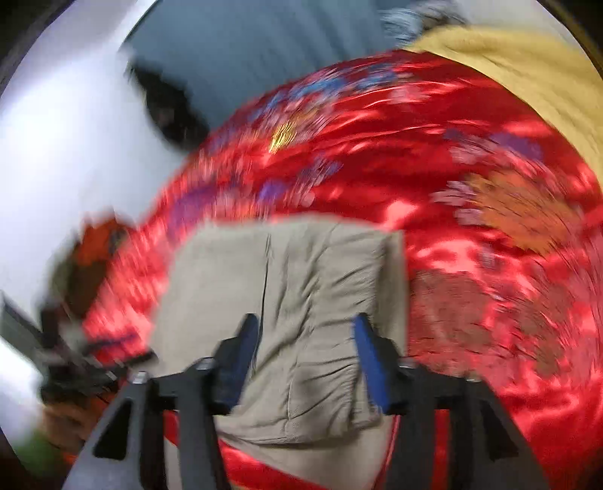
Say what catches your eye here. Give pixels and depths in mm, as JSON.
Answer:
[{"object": "dark hanging garment", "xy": [165, 109], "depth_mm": 1720}, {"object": "pants", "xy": [286, 286], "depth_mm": 175}]

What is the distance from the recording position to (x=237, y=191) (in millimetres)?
398

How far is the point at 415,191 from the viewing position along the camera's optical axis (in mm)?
211

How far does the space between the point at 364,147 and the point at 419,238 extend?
18.4 centimetres

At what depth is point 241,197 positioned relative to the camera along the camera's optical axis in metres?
0.38

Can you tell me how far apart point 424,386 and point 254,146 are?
0.55 m

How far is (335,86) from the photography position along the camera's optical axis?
568 mm

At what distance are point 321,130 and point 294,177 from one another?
13.4 centimetres

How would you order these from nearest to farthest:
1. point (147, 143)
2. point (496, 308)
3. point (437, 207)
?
point (496, 308) → point (437, 207) → point (147, 143)

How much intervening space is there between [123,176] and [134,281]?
196.6 centimetres

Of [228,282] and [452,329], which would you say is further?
[228,282]

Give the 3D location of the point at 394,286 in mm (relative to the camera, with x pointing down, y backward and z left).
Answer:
(19, -155, -64)

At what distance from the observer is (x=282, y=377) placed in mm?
134

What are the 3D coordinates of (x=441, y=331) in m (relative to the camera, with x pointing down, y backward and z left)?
(0.050, -0.133, -0.093)

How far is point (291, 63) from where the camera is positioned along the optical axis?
5.360 ft

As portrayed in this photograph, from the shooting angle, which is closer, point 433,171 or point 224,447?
point 224,447

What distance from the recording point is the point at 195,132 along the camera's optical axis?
2.06 metres

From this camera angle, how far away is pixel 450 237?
6.46 inches
